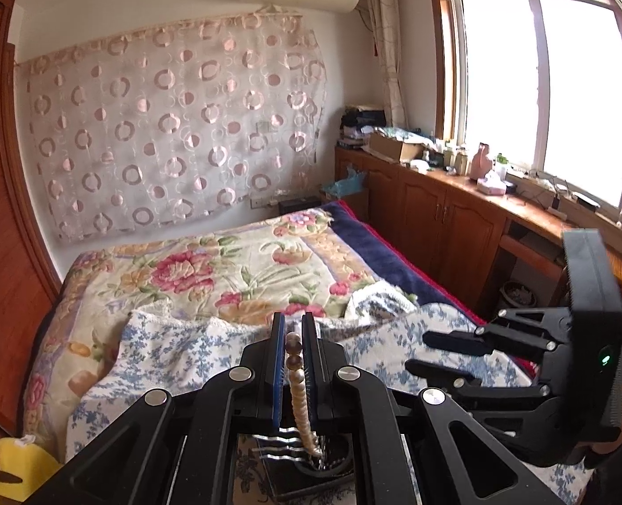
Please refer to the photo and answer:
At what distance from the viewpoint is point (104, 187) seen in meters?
1.482

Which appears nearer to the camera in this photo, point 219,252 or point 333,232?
point 219,252

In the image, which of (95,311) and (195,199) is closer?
(95,311)

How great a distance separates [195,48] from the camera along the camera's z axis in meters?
1.343

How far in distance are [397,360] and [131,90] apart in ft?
6.628

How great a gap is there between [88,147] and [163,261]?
1.163 meters

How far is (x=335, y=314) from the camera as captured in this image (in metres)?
0.843

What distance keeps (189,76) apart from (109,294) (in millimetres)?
1485

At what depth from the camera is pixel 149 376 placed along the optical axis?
0.549 m

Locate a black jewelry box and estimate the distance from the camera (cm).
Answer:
[303, 470], 21.2 cm

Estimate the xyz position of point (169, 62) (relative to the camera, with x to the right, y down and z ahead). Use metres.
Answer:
(-0.917, -1.281, 1.314)

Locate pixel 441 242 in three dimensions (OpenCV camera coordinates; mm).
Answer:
(764, -58, 1465)

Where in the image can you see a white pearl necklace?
(301, 395)

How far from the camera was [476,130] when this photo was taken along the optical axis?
1.530 meters

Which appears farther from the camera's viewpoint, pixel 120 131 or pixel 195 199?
pixel 195 199

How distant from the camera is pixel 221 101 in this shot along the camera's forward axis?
161.9cm

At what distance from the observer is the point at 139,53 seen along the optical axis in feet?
3.850

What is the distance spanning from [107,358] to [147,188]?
1417 millimetres

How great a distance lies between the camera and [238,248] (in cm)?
120.5
